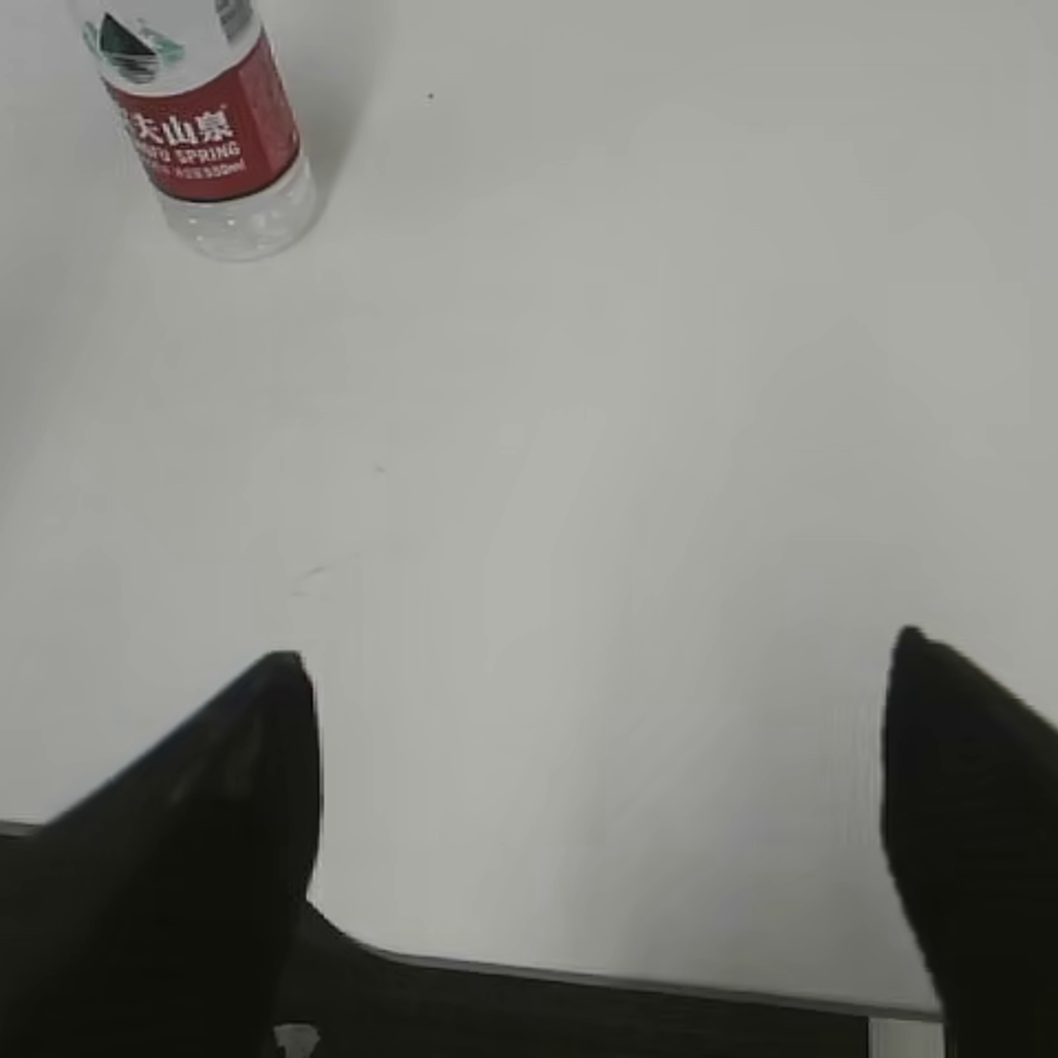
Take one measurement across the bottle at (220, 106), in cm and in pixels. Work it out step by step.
True span ≈ 5.8 cm
Edge pixels: (133, 142), (280, 83)
Span in the image = √((280 − 133)² + (142 − 83)²) = 158 px
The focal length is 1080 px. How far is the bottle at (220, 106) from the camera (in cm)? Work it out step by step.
Depth = focal length × true span ÷ span in the image = 1080 × 5.8 ÷ 158 = 39.6 cm
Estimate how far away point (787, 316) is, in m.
0.43
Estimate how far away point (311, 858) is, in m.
0.12
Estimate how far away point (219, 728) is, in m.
0.10
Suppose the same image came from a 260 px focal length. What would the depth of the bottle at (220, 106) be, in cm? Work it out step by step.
Depth = focal length × true span ÷ span in the image = 260 × 5.8 ÷ 158 = 9.5 cm
